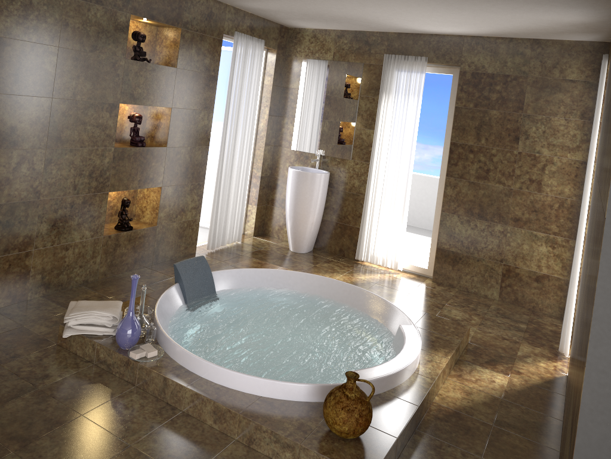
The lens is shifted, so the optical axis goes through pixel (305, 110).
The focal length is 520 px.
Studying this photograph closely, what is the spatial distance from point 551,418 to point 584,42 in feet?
10.2

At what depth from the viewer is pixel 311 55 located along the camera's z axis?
237 inches

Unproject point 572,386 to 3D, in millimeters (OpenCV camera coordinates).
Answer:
(1057, 1092, 2041)

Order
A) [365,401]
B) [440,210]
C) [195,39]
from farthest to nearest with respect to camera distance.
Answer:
[440,210] → [195,39] → [365,401]

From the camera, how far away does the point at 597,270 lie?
1254 millimetres

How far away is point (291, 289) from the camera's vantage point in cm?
424

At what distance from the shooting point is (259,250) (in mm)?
5527

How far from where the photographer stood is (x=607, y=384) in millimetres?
1206

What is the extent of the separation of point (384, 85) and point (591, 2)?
2.46m

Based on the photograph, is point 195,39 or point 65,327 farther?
point 195,39

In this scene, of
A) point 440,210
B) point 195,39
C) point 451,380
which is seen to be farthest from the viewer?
point 440,210

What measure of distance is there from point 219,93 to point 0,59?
10.2 feet

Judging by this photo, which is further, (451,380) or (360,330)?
(360,330)

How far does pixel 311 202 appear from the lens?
18.0 feet

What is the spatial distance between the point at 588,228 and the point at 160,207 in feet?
11.1

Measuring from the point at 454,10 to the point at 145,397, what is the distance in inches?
132

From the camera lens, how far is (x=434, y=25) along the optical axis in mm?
4846

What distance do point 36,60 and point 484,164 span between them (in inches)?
156

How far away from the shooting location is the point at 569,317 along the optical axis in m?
3.80

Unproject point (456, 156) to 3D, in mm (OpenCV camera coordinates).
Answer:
(1510, 454, 5147)

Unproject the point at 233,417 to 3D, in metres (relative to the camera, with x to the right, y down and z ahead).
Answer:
(-0.34, 1.45, 2.44)

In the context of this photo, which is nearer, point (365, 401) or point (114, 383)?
point (365, 401)

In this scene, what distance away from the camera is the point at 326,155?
5.84 m
